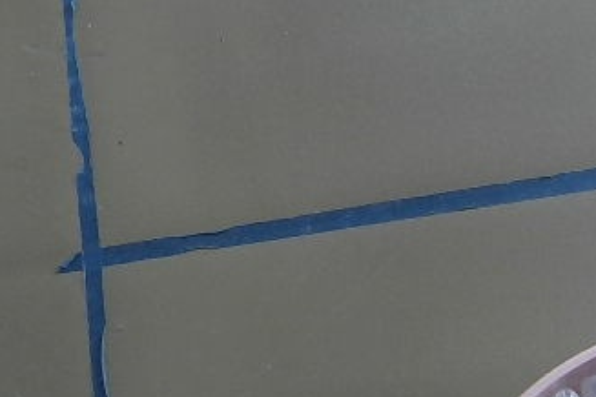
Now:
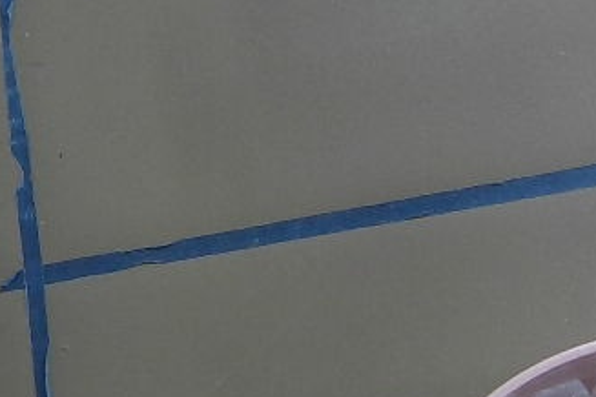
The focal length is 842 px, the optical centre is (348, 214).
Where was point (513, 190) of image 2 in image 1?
[560, 184]
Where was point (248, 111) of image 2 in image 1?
[302, 103]
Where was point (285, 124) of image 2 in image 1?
[338, 116]
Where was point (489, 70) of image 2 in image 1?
[539, 66]
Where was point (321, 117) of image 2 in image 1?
[374, 110]
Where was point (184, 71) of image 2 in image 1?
[241, 64]
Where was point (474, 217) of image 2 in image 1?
[522, 210]
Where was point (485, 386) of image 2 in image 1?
[530, 375]
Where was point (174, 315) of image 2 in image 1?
[226, 299]
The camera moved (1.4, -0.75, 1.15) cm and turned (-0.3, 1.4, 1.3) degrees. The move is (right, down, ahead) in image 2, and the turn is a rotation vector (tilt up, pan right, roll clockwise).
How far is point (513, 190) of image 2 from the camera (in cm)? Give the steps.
Same point in image 1: (560, 184)
Lens distortion: small
Corrected for the turn = (560, 184) rotated by (0.3, -1.4, -1.3) degrees = (538, 175)
Parallax in x = 538 - 513 = 25 px
Pixels from centre = 538 - 348 = 190 px
Depth = (focal length * move right - pixels from centre * move ahead) / parallax = (842 * 1.4 - 190 * 1.15) / 25 = (1178.8 - 218.5) / 25 = 960.3 / 25 = 38.4 cm
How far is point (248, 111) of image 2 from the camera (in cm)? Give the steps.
Same point in image 1: (302, 103)
Lens distortion: small
Corrected for the turn = (302, 103) rotated by (0.3, -1.4, -1.3) degrees = (279, 100)
Parallax in x = 279 - 248 = 31 px
Pixels from centre = 279 - 348 = -69 px
Depth = (focal length * move right - pixels from centre * move ahead) / parallax = (842 * 1.4 - (-69) * 1.15) / 31 = (1178.8 - (-79.35)) / 31 = 1258.15 / 31 = 40.6 cm
